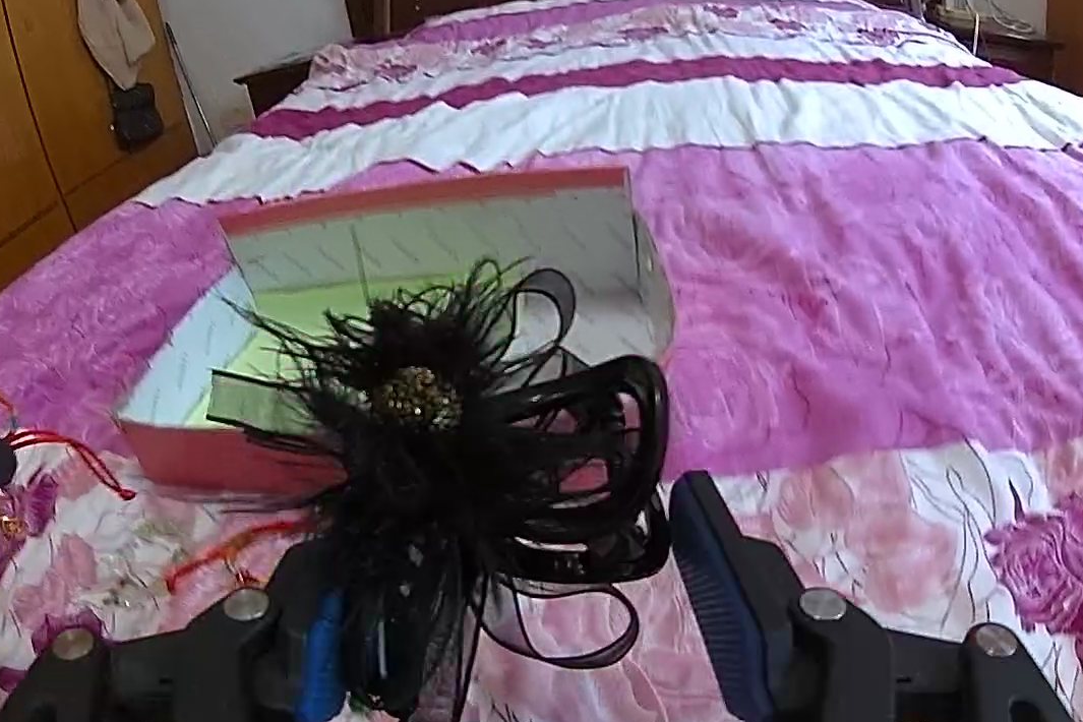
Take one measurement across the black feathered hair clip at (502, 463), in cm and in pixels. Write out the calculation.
Real span: about 6.0 cm
Edge pixels: (322, 537), (666, 397)
Span in pixels = sqrt((666 - 322)^2 + (537 - 397)^2) = 371 px
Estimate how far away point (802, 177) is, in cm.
47.7
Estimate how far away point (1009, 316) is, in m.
0.29
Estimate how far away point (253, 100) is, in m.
1.84
